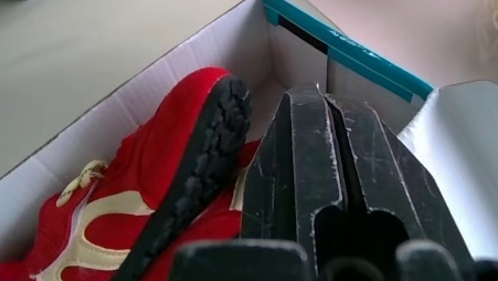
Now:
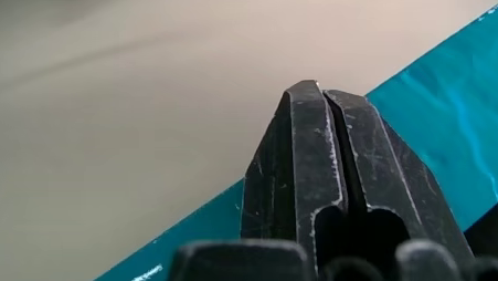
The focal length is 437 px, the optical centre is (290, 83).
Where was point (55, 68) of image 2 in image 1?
out of view
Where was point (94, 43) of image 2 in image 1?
out of view
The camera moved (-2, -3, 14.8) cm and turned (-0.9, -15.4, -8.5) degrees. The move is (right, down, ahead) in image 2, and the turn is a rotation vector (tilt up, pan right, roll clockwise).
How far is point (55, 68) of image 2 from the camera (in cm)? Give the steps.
In image 1: out of view, so can't triangulate
Depth ≈ 27.6 cm
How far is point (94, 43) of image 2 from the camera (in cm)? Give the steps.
In image 1: out of view, so can't triangulate
Depth ≈ 28.4 cm
